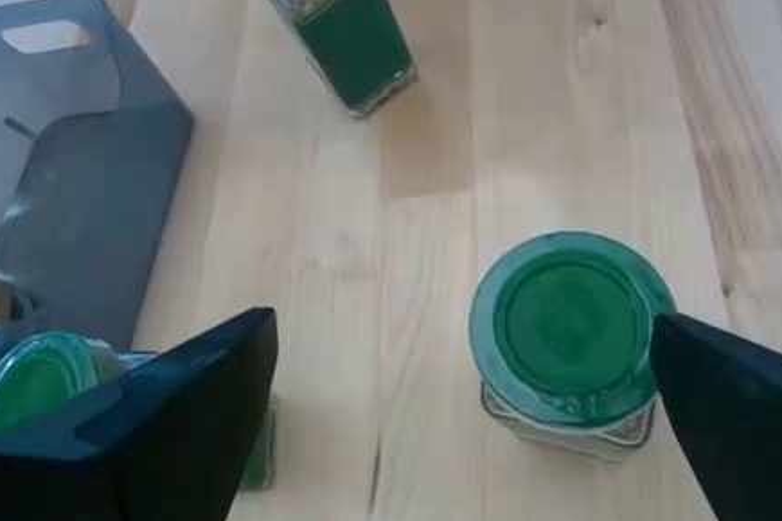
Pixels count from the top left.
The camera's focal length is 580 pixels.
The gripper tips — how far from the tray near (69, 180) in m?
0.314 m

